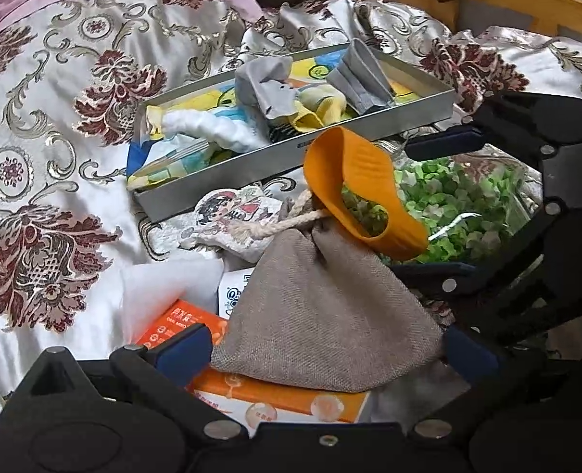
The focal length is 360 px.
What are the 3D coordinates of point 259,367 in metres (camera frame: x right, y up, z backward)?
(-0.014, -0.055, -0.145)

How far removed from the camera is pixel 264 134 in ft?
1.18

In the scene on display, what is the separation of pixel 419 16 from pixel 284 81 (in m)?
0.29

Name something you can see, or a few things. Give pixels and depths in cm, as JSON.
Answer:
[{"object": "linen pouch", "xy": [325, 317], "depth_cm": 16.3}]

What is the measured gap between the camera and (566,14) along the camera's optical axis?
0.35 meters

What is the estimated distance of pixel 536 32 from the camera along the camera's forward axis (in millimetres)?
409

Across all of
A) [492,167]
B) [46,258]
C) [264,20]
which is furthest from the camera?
[264,20]

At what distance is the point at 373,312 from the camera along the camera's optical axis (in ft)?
0.51

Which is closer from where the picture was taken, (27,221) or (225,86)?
(27,221)

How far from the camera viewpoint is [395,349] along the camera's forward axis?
0.14 meters

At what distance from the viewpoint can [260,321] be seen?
0.16 metres

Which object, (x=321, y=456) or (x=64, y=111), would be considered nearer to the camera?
(x=321, y=456)

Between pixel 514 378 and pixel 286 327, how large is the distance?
107mm

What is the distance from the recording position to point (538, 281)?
12.3 centimetres

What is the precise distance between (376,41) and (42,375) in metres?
0.56

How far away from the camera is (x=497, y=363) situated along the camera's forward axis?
8.7 cm

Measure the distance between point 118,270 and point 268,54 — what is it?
0.45m

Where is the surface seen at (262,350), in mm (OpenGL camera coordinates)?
(-13, -49, -151)
